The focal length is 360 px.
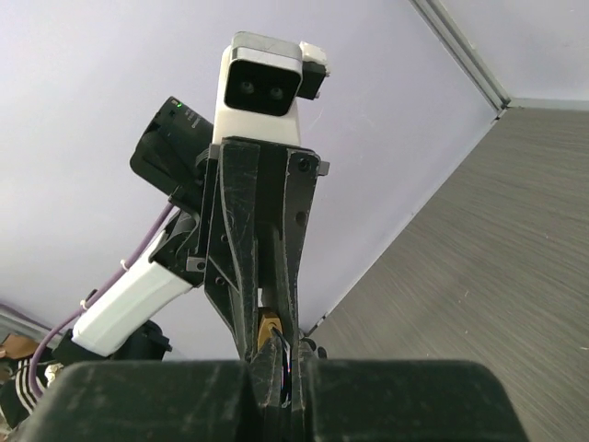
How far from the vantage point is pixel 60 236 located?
570 millimetres

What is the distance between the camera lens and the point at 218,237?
0.202 metres

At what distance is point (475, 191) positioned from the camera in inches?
22.95

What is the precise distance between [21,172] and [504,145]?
0.741 m

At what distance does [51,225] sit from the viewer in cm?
55.8

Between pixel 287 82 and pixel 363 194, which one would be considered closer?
pixel 287 82

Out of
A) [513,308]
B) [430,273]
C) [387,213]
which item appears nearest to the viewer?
[513,308]

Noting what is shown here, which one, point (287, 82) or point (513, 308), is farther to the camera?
point (513, 308)

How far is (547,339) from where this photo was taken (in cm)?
42.0

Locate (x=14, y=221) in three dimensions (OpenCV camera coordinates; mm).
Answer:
(-422, 1, 535)

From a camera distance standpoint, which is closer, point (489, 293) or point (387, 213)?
point (489, 293)

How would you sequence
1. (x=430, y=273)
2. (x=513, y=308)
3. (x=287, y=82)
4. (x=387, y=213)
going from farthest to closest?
(x=387, y=213) > (x=430, y=273) > (x=513, y=308) > (x=287, y=82)

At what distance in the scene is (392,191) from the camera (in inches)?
28.92

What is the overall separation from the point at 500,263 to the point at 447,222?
117 millimetres

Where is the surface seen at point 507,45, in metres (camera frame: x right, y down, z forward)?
(0.362, -0.299, 0.610)

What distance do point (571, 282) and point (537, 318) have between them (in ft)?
0.188

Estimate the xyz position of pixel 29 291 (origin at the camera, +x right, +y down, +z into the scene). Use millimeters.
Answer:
(-435, 116, 583)

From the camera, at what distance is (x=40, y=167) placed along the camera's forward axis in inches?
20.60

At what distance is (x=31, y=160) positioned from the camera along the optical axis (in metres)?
0.516

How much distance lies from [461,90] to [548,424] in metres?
0.570

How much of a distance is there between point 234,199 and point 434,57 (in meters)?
0.645

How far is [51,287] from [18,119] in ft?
0.895

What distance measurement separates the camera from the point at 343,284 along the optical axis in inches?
29.14
